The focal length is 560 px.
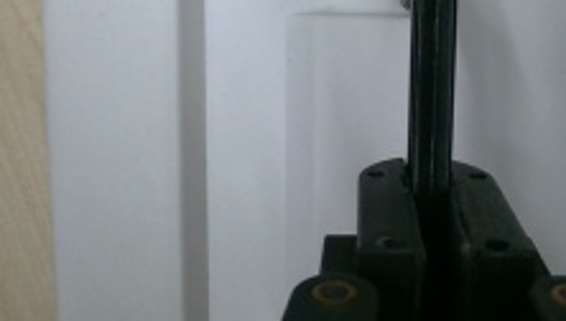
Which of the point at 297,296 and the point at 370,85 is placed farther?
the point at 370,85

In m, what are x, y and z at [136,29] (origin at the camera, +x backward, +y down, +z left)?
(-0.195, -0.044, 0.048)

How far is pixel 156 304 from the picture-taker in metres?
0.20

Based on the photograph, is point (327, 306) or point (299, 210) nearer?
point (327, 306)

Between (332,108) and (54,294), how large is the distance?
0.12m

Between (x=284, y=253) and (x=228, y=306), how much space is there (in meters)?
0.03

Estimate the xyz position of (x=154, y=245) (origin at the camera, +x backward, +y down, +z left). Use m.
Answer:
(-0.203, 0.030, 0.044)

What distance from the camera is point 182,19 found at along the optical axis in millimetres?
193

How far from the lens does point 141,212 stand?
20.2cm

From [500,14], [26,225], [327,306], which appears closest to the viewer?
[327,306]

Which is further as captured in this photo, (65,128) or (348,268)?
(65,128)

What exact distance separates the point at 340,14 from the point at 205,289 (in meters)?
0.11

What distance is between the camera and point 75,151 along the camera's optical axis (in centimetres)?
20.1

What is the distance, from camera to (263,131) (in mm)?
195

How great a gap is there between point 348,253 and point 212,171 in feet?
0.37

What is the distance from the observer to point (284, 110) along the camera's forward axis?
19.4 centimetres

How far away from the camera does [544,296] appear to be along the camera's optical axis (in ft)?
0.22

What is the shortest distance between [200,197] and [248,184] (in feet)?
0.06

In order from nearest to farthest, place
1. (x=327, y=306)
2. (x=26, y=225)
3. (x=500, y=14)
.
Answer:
1. (x=327, y=306)
2. (x=500, y=14)
3. (x=26, y=225)

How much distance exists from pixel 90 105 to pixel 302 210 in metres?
0.08

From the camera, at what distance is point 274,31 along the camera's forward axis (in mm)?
192

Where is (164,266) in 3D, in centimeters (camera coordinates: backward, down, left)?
(-20.4, 3.8, 4.1)

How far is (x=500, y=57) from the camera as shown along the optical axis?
186 millimetres
